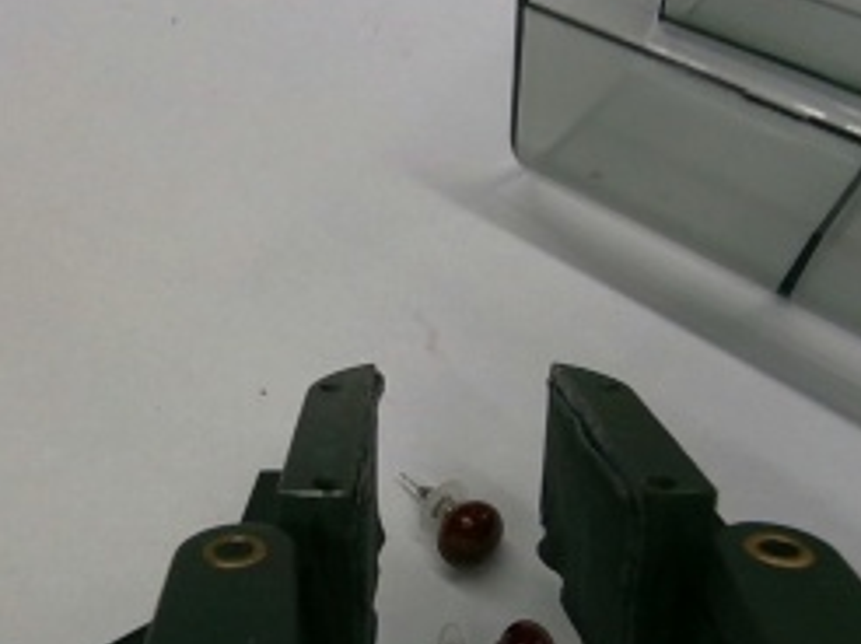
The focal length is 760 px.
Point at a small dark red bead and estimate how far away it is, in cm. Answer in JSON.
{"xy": [474, 523], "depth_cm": 12.1}
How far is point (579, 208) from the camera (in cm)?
16.5
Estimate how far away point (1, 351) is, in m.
0.15
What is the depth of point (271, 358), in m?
0.15
